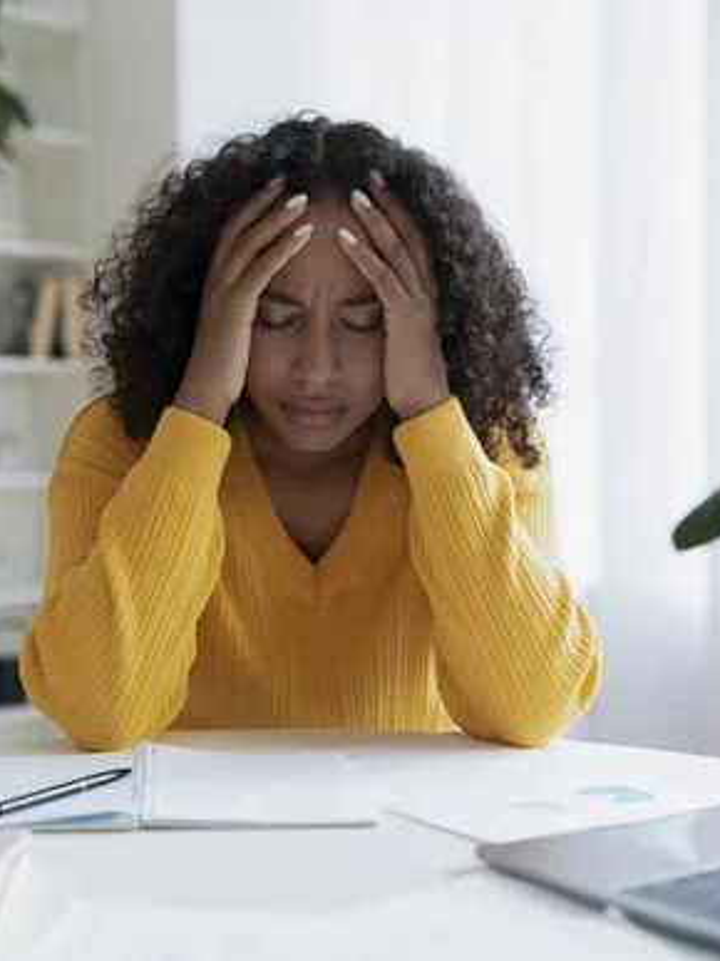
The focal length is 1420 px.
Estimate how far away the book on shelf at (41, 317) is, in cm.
347.4
